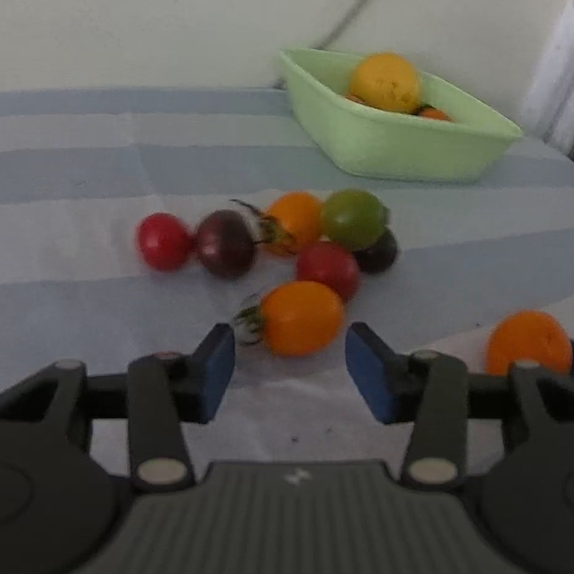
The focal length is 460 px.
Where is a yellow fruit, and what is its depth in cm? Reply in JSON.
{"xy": [384, 80], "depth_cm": 37.9}
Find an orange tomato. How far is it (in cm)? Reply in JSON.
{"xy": [301, 317], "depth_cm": 16.1}
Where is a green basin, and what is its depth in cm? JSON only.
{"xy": [400, 147], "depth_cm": 29.8}
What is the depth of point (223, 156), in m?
0.294
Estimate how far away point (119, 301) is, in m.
0.178
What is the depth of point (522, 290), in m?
0.250
